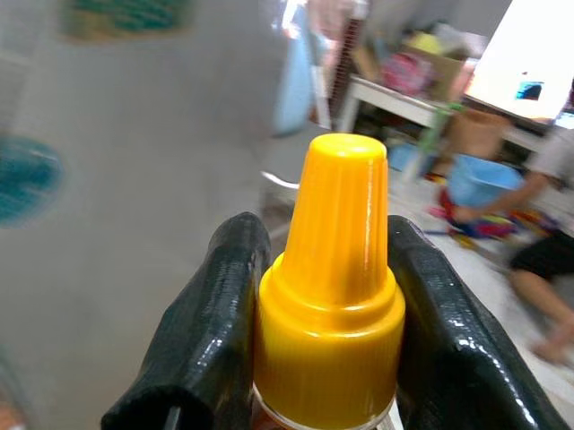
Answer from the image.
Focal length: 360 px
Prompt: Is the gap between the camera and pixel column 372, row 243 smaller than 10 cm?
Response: yep

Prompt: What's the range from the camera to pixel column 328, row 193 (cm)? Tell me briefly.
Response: From the lens, pixel column 328, row 193 is about 6.1 cm away.

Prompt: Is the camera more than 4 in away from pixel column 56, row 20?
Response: yep

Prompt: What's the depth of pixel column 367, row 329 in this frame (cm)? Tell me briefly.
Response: In camera coordinates, pixel column 367, row 329 has a depth of 6.2 cm.

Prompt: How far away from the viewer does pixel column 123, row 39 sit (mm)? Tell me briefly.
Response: From where the picture was taken, pixel column 123, row 39 is about 289 mm away.

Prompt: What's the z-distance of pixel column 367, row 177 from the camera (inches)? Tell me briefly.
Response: Looking through the camera, pixel column 367, row 177 is about 2.4 in away.

